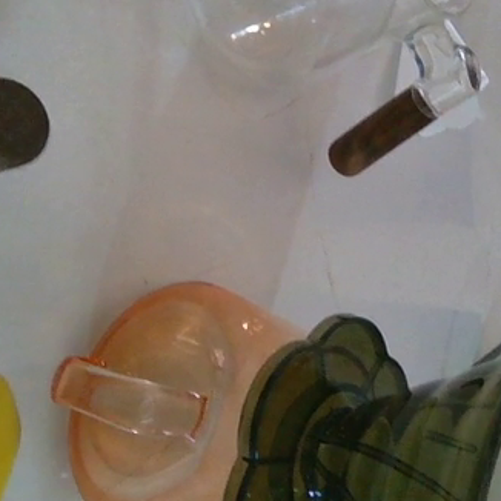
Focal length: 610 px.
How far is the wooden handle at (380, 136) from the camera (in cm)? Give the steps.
Physical span ≈ 1.9 cm
Edges: (367, 118), (389, 149)
Span in the image = √((389 - 367)² + (149 - 118)²) = 38 px
Distance = focal length × physical span / span in the image = 610 × 1.9 / 38 = 30.5 cm
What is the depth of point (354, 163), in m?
0.309
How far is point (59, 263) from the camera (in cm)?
23.2
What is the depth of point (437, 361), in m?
0.471
